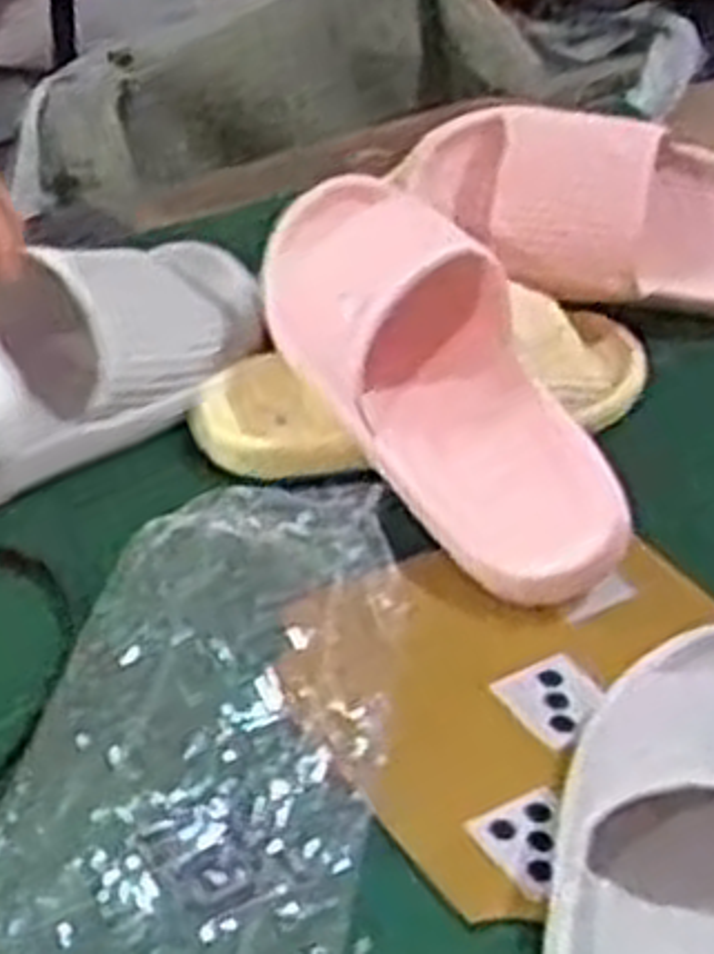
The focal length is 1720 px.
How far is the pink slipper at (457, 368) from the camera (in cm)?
83.9
